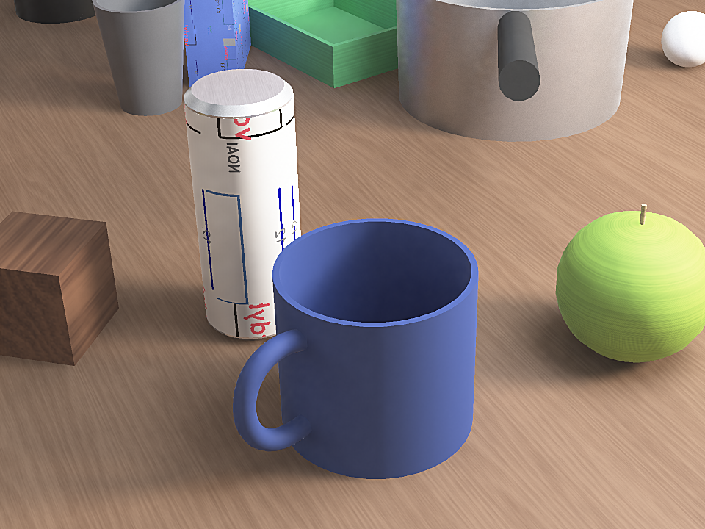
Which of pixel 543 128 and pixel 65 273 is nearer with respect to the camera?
pixel 65 273

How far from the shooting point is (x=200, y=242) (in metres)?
0.604

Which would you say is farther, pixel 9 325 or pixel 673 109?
pixel 673 109

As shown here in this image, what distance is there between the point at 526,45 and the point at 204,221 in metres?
0.209

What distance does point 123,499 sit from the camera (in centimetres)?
52.1

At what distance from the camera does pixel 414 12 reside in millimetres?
813

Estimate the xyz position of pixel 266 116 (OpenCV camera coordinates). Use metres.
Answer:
(-0.040, -0.070, 0.556)

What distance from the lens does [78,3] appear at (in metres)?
1.043

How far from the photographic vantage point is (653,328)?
56.0 centimetres

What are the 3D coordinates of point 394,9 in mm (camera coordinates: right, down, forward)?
(35, -212, 986)

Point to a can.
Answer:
(242, 193)

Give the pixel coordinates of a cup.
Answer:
(144, 52)

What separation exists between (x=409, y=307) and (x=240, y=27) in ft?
1.361

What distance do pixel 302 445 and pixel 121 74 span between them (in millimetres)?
411

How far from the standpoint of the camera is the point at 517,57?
62.1 centimetres

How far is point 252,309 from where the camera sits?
1.993 ft

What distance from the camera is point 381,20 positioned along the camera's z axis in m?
1.006

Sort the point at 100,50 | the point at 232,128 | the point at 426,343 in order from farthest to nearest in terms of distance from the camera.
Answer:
the point at 100,50
the point at 232,128
the point at 426,343

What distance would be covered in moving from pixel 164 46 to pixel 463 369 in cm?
42.1
